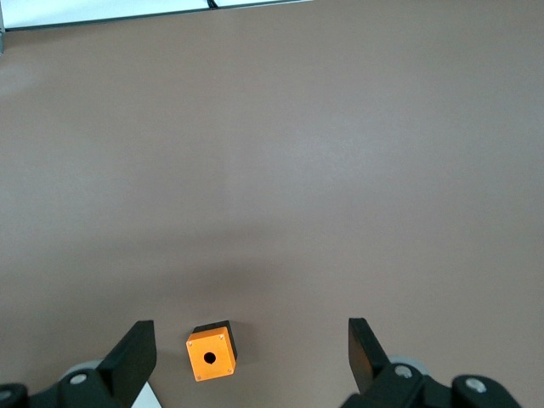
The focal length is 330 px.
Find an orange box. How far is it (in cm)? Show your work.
Pixel: (210, 343)
Edges: (205, 325), (218, 377)
Span in pixels = sqrt((218 - 205)**2 + (377 - 325)**2) = 54 px
Physical span ~ 9.5 cm
Distance from the camera = focal length * physical span / span in pixels = 330 * 9.5 / 54 = 58.1 cm
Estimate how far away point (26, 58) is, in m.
0.628
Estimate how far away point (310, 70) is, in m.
0.616
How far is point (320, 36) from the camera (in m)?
0.611
